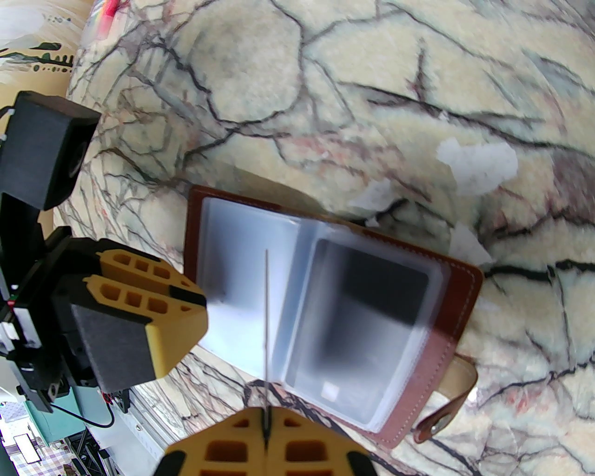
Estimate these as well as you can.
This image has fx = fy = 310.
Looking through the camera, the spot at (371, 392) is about 12.9 cm away.
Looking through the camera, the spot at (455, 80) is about 9.8 cm away.
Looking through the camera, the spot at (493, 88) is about 8.8 cm away.
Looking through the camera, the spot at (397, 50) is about 11.1 cm away.
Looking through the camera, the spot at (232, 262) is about 17.1 cm away.
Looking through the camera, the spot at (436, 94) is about 10.5 cm away.
